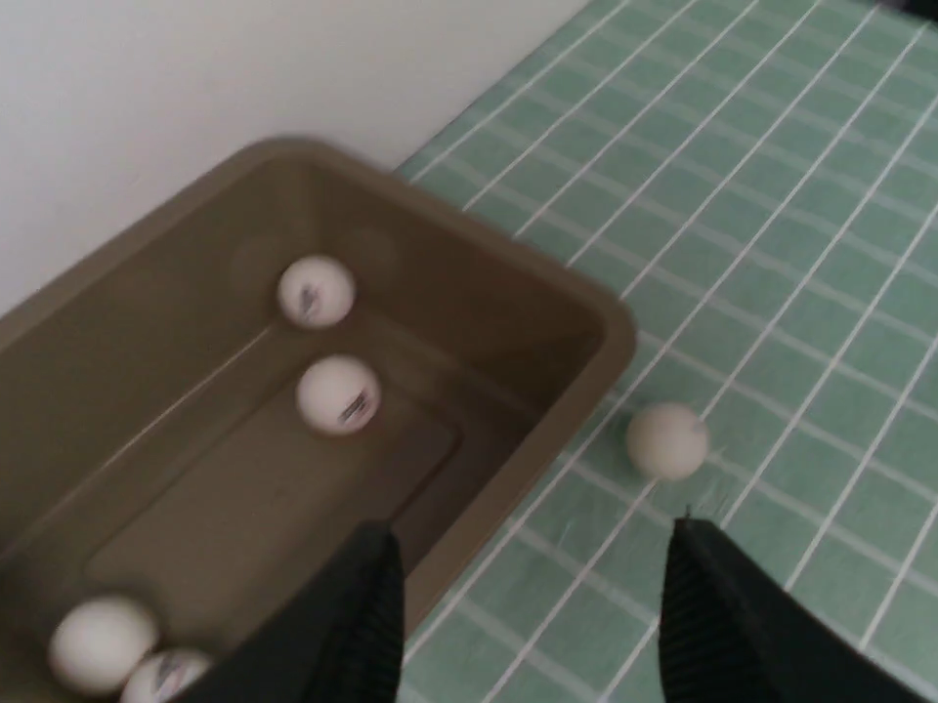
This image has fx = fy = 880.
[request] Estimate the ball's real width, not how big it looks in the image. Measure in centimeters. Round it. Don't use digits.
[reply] four centimetres
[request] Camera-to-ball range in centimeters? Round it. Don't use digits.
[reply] forty-three centimetres
